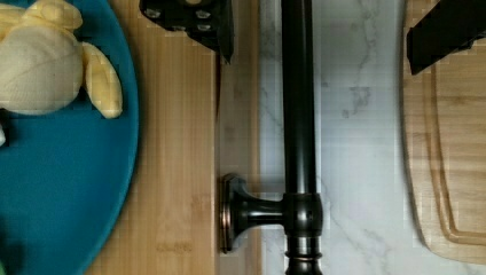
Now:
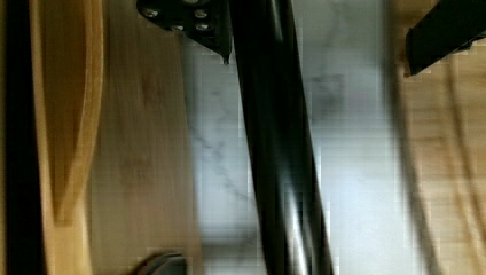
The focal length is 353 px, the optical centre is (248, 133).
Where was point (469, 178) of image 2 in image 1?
[441, 159]
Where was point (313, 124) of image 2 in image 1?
[347, 118]
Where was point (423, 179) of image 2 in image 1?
[413, 157]
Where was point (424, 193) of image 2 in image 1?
[412, 166]
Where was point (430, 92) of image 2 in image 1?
[423, 104]
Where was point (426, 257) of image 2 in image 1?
[410, 206]
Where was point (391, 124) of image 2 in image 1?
[398, 122]
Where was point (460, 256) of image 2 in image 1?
[429, 205]
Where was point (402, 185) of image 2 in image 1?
[401, 161]
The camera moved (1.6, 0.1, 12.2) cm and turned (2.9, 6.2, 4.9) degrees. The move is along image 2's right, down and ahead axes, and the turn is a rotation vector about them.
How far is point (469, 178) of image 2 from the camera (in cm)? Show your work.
In image 1: (441, 159)
Lens distortion: small
Corrected for the turn = (441, 159) rotated by (-2.9, -6.2, -4.9) degrees = (397, 161)
Shift in x = 397 - 469 = -72 px
Pixels from centre = 397 - 248 = 149 px
Depth = (focal length × move right - pixels from centre × move ahead) / shift = (353 × 1.6 - 149 × 12.2) / (-72) = (564.8 - 1817.8) / (-72) = -1253 / (-72) = 17.4 cm
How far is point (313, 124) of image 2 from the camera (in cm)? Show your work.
In image 1: (347, 118)
Lens distortion: small
Corrected for the turn = (347, 118) rotated by (-2.9, -6.2, -4.9) degrees = (306, 129)
Shift in x = 306 - 313 = -7 px, too small to triangulate
Depth ≈ 20.0 cm
